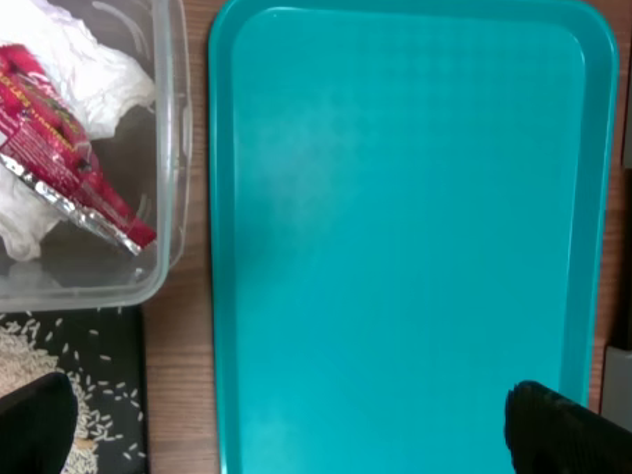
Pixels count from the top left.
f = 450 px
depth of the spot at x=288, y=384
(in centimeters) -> 33.5 centimeters
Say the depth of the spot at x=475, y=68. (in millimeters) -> 336 millimeters
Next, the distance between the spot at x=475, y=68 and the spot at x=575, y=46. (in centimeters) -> 8.5 centimeters
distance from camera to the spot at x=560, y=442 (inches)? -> 3.1 inches
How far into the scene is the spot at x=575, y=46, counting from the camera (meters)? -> 0.352 meters
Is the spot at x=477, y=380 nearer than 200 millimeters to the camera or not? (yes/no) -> No
